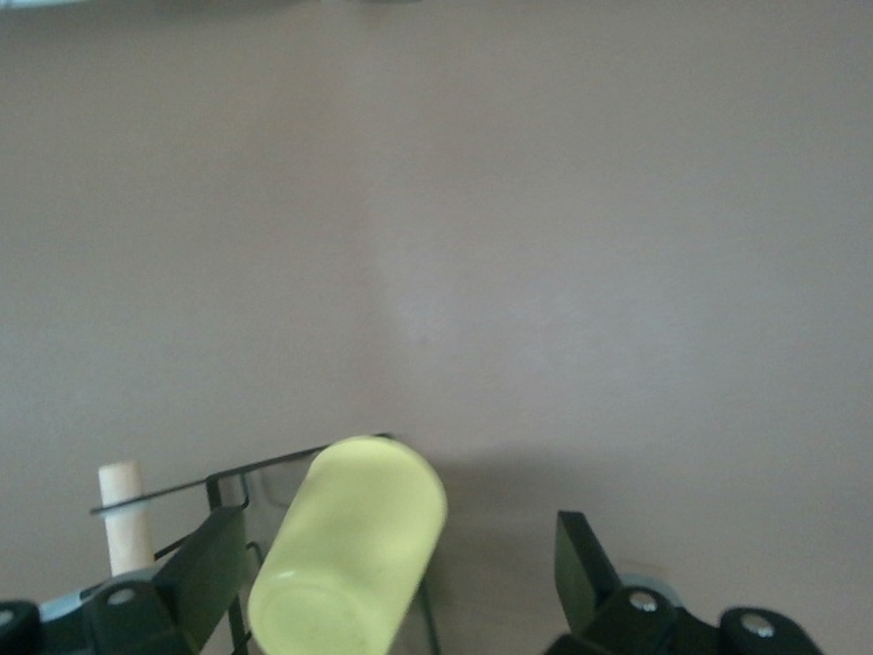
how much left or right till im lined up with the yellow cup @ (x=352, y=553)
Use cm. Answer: My estimate is 1.8 centimetres left.
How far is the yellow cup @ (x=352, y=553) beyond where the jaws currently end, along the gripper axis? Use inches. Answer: About 0.2 inches, forward only.
